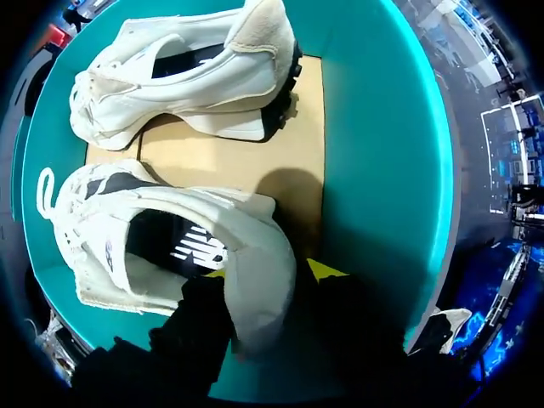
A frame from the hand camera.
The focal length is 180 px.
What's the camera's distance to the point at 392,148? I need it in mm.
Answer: about 66 mm
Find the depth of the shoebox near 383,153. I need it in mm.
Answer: about 73 mm
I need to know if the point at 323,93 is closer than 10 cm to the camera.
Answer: no
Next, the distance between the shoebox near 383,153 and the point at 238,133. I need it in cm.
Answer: about 12.1 cm
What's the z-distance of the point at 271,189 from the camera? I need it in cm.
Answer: about 17.0 cm
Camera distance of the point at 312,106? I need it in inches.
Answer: about 6.6 in
